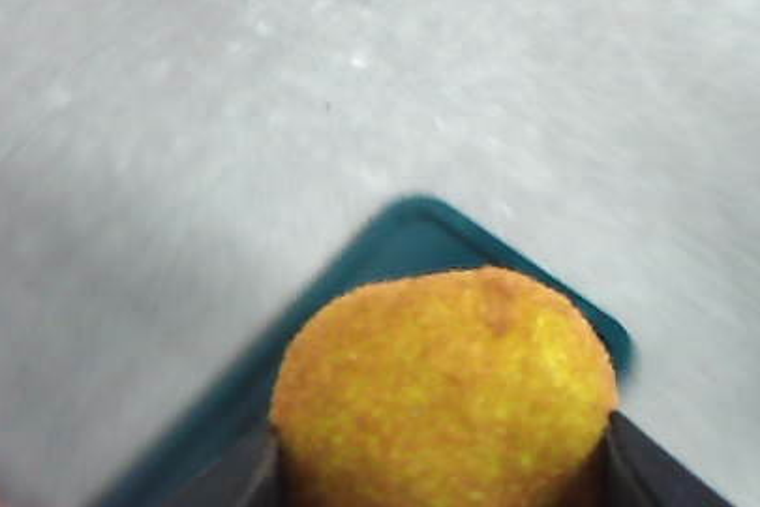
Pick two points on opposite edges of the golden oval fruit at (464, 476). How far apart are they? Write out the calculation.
Actual size ≈ 3.9 cm
Edges: (289, 476), (592, 476)
Size in pixels = 592 - 289 = 303 px
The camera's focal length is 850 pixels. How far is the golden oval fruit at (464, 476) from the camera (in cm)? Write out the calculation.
Depth = focal length · actual size / size in pixels = 850 · 3.9 / 303 = 10.9 cm
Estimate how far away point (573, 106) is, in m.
0.54
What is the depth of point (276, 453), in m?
0.11
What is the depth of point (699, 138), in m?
0.53
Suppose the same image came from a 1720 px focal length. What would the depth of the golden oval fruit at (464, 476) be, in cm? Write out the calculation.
Depth = focal length · actual size / size in pixels = 1720 · 3.9 / 303 = 22.1 cm
